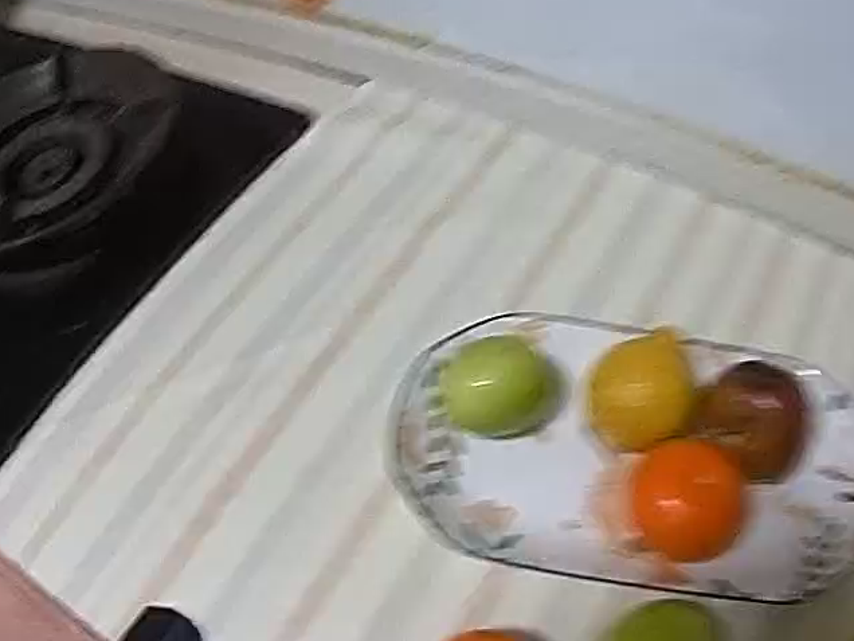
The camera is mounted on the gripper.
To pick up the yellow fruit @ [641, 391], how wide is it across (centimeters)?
My estimate is 5.7 cm.

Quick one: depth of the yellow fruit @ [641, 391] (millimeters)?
425 mm.

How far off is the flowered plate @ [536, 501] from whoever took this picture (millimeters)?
The flowered plate @ [536, 501] sits about 446 mm away.

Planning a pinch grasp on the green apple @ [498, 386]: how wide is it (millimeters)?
I'd estimate 59 mm.

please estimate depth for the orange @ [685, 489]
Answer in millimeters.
Roughly 400 mm from the viewpoint.

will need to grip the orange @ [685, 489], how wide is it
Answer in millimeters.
Around 58 mm, I'd say.

